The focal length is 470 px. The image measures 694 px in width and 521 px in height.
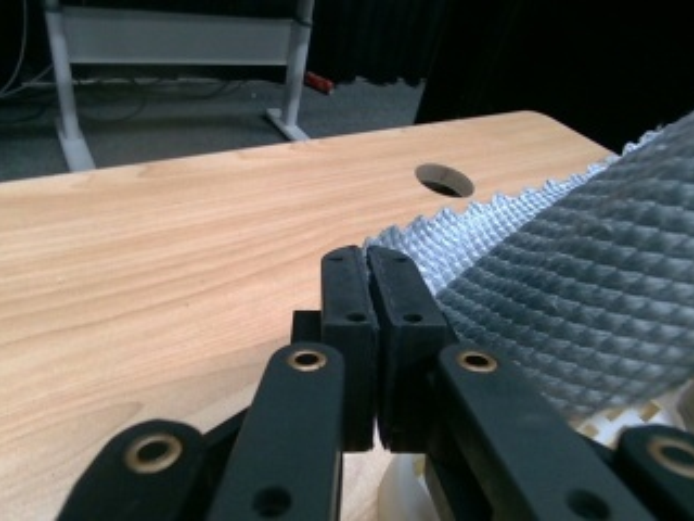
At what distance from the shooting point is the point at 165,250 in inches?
9.96

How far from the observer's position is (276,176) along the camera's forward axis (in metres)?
0.333

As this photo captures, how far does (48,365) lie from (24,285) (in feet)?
0.166

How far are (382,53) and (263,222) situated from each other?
2.198 metres

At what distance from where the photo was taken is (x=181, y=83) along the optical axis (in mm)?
1852

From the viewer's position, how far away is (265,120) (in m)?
1.782

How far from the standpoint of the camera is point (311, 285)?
0.260 m

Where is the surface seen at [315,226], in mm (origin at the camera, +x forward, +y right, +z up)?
(301, -21, 21)

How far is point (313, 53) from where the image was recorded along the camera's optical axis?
205.7 cm

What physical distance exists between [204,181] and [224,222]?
0.045 meters

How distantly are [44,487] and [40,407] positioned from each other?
32mm

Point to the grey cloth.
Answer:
(614, 283)

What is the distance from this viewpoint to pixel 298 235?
0.290 meters

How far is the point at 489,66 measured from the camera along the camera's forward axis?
4.226 ft

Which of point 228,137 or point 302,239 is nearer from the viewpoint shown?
point 302,239

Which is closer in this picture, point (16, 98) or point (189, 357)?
point (189, 357)

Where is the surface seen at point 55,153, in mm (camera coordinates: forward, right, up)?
(1319, -854, 315)
